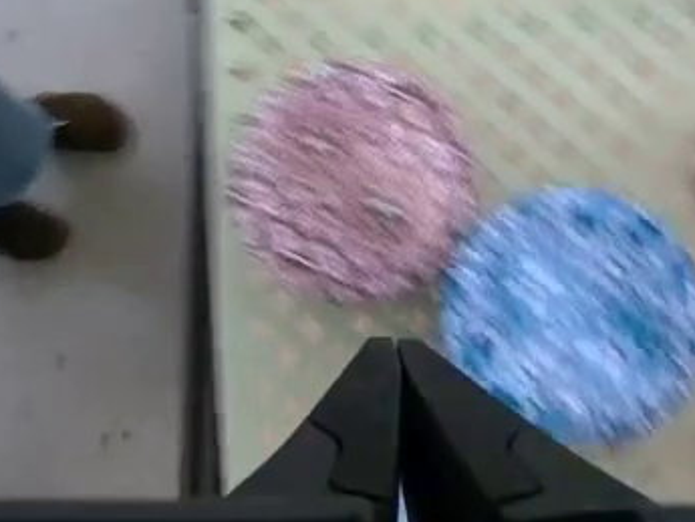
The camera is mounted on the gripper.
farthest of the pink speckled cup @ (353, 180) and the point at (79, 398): The point at (79, 398).
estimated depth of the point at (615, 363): 14.9 cm.
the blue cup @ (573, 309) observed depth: 15.2 cm.
